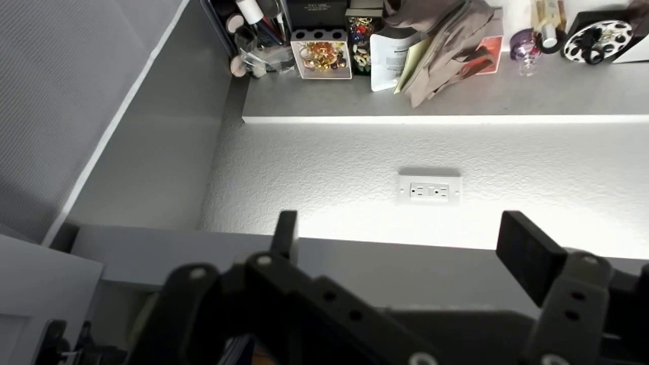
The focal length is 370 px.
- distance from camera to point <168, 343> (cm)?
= 8.2
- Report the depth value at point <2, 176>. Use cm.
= 34.5
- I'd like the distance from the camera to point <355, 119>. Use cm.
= 75.2
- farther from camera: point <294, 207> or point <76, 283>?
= point <294, 207>
